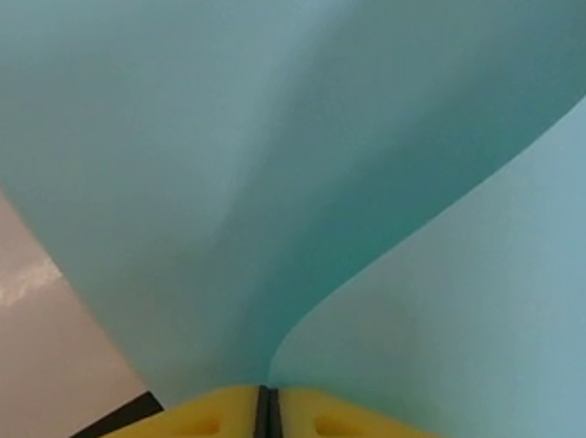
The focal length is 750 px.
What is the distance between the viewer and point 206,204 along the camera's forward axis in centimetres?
10.7

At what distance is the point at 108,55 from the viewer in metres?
0.102

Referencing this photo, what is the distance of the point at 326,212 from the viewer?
0.359 ft

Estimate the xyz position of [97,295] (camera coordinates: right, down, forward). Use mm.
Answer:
(-28, 11, 106)

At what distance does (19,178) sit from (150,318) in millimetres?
27

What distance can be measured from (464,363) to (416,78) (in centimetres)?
4.2

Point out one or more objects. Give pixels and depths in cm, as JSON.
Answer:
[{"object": "sheet", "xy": [227, 33], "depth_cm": 10.5}]

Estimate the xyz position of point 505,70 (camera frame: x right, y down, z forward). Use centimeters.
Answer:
(3.2, -2.2, 11.2)

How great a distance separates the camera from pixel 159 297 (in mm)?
107

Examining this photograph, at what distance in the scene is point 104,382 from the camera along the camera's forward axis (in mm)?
107

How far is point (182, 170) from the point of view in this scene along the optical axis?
0.347ft

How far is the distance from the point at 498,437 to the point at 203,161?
59 millimetres

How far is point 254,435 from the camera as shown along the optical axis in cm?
7.8

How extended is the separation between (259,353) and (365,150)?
1.31 inches

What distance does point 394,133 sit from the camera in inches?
4.32
